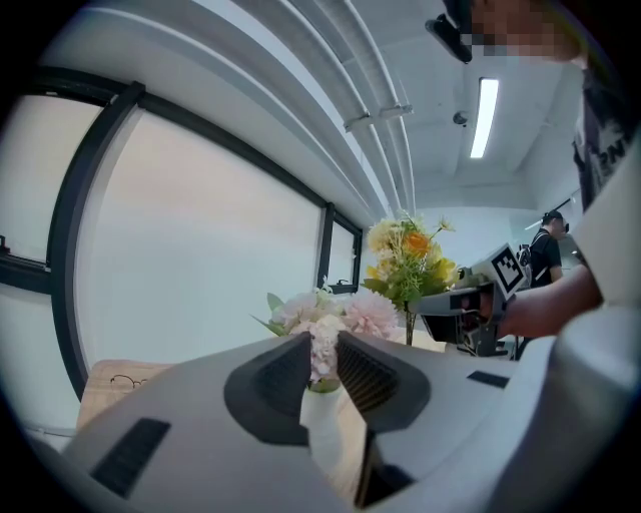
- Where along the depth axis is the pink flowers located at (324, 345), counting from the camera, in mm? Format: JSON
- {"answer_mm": 104}
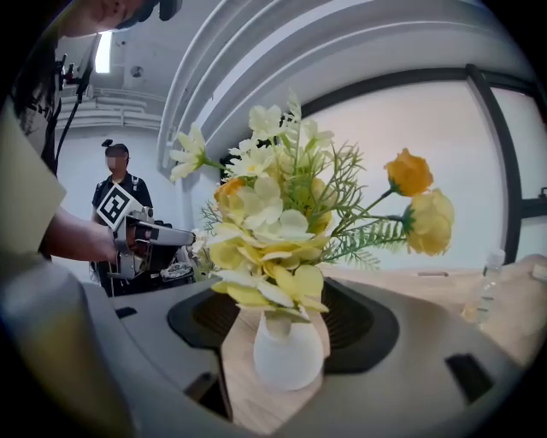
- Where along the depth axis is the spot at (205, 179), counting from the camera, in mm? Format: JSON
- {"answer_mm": 1491}
